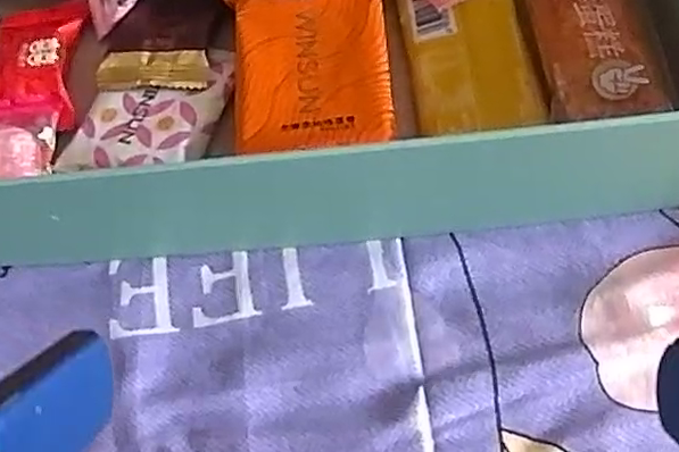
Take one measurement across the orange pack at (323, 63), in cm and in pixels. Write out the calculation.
Actual size ≈ 5.7 cm
Opposite edges: (238, 69), (388, 59)
Size in pixels = sqrt((388 - 238)^2 + (69 - 59)^2) = 150 px
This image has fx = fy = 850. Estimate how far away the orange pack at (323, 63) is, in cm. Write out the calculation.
Distance from the camera = focal length * actual size / size in pixels = 850 * 5.7 / 150 = 32.3 cm
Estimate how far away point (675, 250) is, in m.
0.284
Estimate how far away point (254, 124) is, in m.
0.306
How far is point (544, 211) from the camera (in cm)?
29.3
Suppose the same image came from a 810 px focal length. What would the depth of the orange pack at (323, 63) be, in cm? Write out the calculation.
Distance from the camera = focal length * actual size / size in pixels = 810 * 5.7 / 150 = 30.8 cm
